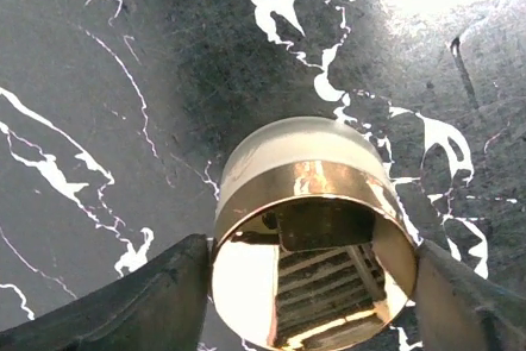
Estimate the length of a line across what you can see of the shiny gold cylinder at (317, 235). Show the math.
True size ≈ 4.9 cm
Opposite edges: (214, 229), (411, 242)
Size in the image = √((411 − 214)² + (242 − 229)²) = 197 px
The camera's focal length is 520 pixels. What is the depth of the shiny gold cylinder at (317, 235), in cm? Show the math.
Distance = focal length × true size ÷ size in the image = 520 × 4.9 ÷ 197 = 12.9 cm
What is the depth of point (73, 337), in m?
0.08
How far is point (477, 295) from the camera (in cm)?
9.8
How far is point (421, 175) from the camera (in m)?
0.18
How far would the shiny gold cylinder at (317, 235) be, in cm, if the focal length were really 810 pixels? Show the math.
Distance = focal length × true size ÷ size in the image = 810 × 4.9 ÷ 197 = 20.1 cm
